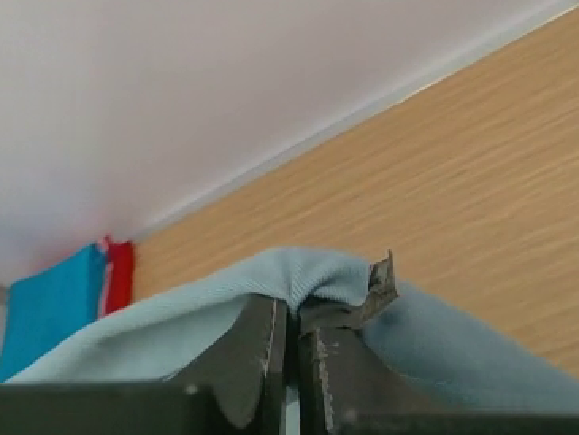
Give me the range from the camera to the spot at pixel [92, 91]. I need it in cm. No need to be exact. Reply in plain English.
From the lens, the spot at pixel [92, 91] is about 83 centimeters away.
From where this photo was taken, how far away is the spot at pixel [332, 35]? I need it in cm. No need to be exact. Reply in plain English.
The z-distance from the camera to the spot at pixel [332, 35] is 81 centimeters.
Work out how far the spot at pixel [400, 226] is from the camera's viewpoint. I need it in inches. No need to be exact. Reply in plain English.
The estimated depth of the spot at pixel [400, 226] from the camera is 30 inches.
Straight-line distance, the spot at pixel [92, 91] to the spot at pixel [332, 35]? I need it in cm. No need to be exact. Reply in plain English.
Measured in 3D, the distance from the spot at pixel [92, 91] to the spot at pixel [332, 35] is 33 centimeters.
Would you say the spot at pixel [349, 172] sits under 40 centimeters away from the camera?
No
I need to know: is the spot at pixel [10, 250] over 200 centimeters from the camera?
No
